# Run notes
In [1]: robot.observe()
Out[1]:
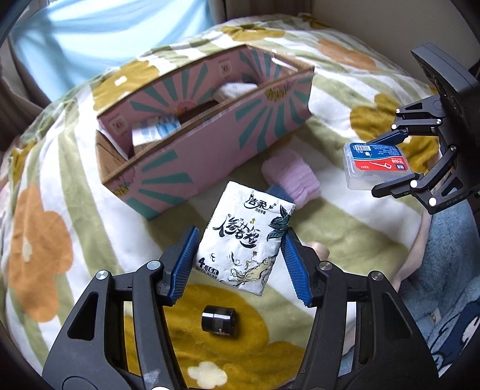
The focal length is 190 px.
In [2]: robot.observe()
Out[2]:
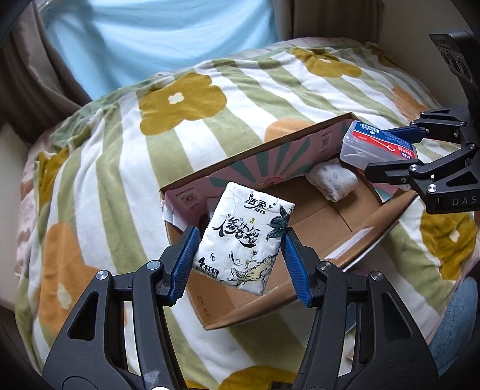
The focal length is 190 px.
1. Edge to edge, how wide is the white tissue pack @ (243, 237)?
The white tissue pack @ (243, 237): about 1.8 in.
